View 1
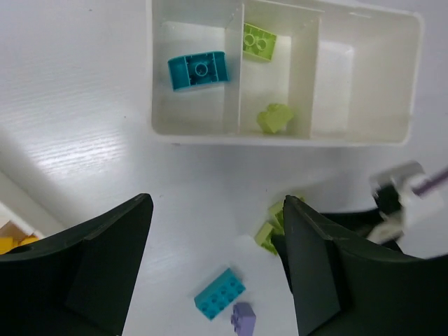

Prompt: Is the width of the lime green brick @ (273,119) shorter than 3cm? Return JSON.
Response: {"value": false}

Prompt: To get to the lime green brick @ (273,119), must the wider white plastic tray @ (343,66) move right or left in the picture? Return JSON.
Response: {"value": "left"}

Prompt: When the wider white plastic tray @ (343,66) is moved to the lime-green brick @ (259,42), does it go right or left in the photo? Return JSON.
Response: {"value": "left"}

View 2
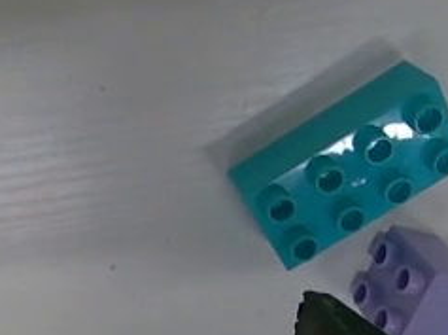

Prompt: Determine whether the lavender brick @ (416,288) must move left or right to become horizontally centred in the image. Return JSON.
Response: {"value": "left"}

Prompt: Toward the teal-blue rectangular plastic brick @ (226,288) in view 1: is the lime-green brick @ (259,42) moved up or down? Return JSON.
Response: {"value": "down"}

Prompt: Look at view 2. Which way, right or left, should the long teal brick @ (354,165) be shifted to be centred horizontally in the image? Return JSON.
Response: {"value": "left"}

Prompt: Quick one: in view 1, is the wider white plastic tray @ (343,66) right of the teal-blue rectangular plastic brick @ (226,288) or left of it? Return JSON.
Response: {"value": "right"}

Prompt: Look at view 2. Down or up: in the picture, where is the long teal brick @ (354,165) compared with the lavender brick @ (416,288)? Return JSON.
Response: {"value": "up"}

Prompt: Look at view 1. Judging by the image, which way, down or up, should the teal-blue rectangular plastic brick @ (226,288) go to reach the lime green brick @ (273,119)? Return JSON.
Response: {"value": "up"}

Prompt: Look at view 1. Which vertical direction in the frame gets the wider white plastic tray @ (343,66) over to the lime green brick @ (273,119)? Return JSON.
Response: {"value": "down"}

